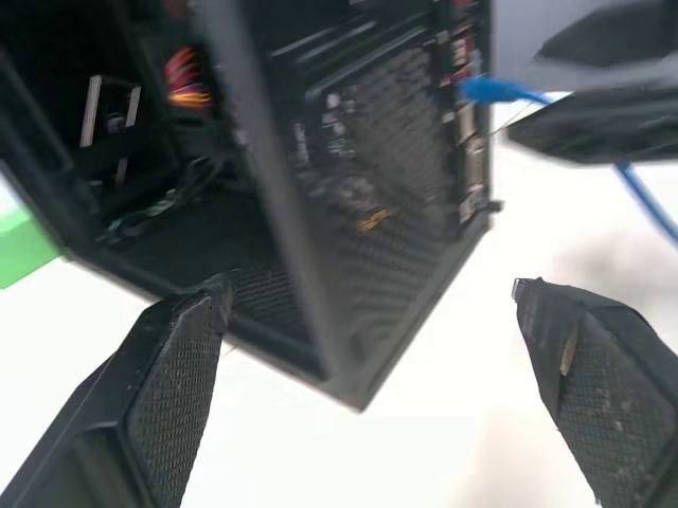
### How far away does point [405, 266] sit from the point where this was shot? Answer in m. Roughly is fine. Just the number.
0.23

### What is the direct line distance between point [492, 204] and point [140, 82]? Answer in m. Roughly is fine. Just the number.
0.39

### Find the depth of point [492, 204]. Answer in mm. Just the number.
324

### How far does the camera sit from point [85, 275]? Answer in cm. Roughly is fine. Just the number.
41

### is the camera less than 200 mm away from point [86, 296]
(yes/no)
no

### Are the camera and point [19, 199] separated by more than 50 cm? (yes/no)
no

